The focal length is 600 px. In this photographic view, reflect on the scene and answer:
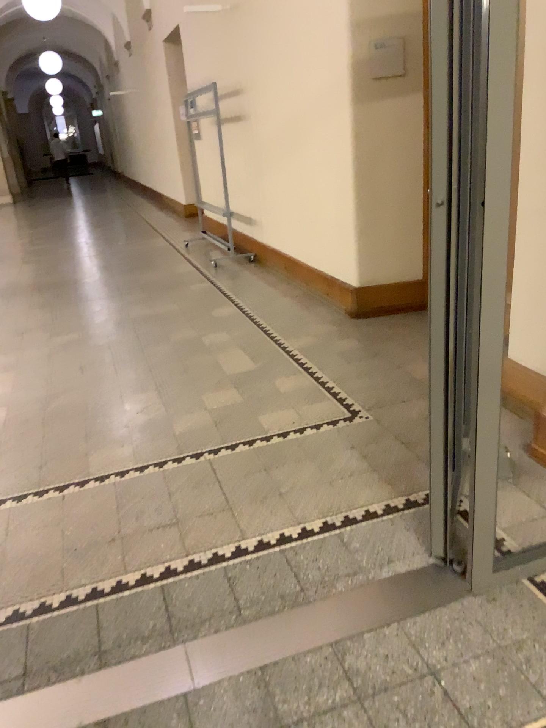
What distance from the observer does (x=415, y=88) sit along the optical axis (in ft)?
12.6

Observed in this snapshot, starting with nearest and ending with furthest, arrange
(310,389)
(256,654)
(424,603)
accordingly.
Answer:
(256,654), (424,603), (310,389)

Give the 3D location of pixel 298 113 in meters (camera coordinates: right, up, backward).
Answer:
(0.21, 1.85, -4.63)

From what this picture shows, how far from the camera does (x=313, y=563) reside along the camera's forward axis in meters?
1.93

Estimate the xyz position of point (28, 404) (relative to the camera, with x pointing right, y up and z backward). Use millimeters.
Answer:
(-1344, -264, -3340)

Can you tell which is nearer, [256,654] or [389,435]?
[256,654]

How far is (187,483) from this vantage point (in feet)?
8.05

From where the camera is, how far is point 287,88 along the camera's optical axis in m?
4.75

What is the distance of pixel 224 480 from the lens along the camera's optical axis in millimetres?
2447

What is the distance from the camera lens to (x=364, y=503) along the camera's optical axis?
2207 mm

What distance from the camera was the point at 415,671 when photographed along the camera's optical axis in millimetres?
1521

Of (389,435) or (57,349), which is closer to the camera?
(389,435)

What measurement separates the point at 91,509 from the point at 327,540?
0.94 m

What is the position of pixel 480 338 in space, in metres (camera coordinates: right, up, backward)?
(0.52, 0.04, -1.50)

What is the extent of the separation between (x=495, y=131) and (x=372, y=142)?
2.58m

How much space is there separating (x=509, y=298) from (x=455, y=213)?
271mm

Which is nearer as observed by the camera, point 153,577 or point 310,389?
point 153,577

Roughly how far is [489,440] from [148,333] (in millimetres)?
3133

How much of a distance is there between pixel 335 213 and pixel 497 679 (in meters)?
3.40

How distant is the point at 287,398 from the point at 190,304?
2.03m

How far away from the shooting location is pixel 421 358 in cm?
344

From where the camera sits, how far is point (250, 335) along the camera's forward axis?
4.10m

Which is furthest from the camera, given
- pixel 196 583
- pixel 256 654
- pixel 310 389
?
pixel 310 389
